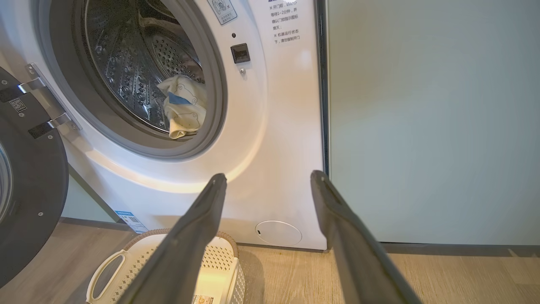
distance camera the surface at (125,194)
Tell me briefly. The surface at (125,194) sits about 497 mm away.
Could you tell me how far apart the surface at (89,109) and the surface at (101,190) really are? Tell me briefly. About 231 mm.
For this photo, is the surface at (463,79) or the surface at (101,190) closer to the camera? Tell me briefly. It's the surface at (463,79).
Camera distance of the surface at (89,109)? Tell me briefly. I'd estimate 383 mm.
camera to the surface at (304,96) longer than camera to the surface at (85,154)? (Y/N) N.
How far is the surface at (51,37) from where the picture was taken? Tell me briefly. I'd say 303 mm.
